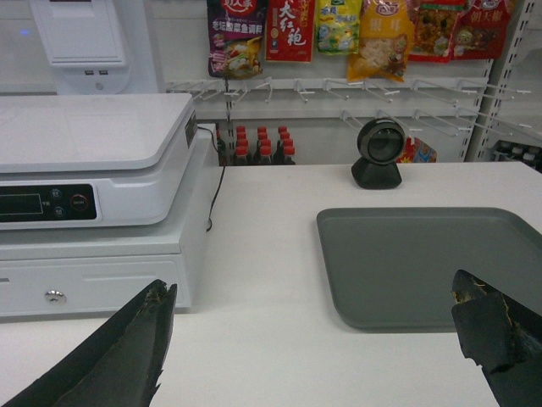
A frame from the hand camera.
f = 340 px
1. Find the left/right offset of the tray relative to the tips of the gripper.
Right 15.5 centimetres
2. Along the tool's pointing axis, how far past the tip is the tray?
31.4 centimetres
